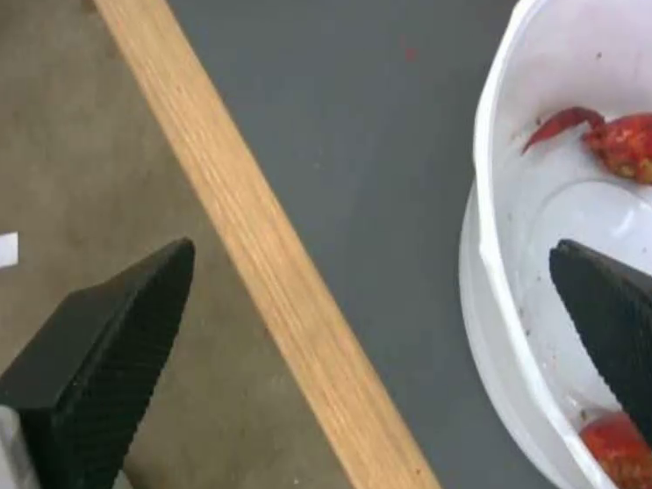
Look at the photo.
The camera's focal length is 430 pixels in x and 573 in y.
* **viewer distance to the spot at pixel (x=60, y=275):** 1074mm
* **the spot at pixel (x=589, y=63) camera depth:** 252mm
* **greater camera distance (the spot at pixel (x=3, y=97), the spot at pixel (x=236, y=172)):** the spot at pixel (x=3, y=97)
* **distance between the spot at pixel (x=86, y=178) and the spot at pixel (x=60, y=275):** 199mm
